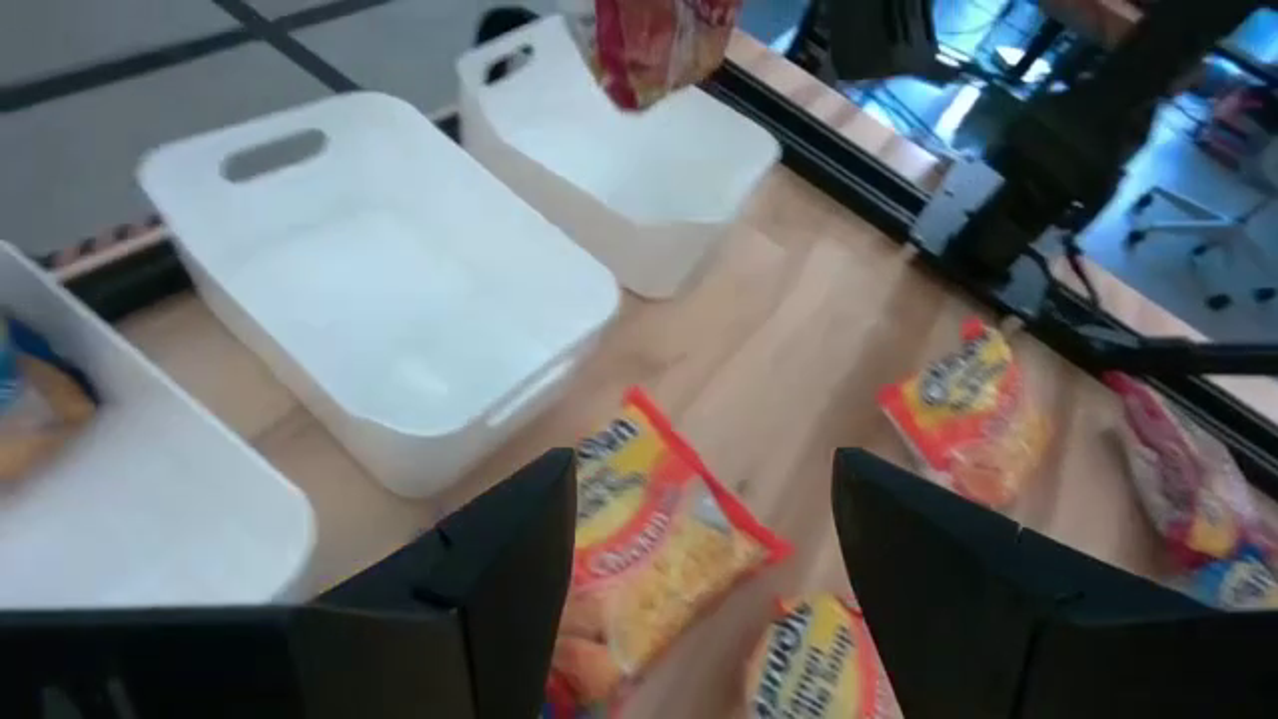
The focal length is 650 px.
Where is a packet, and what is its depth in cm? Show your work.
Location: (961, 410)
Opposite edges: (935, 361), (1019, 488)
Apparent span = √((1019 - 935)² + (488 - 361)²) = 152 px
Actual span ≈ 9.6 cm
Distance from the camera = focal length · actual span / apparent span = 650 · 9.6 / 152 = 41.1 cm
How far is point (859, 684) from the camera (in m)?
0.29
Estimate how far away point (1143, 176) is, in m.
3.22
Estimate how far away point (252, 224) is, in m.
0.35
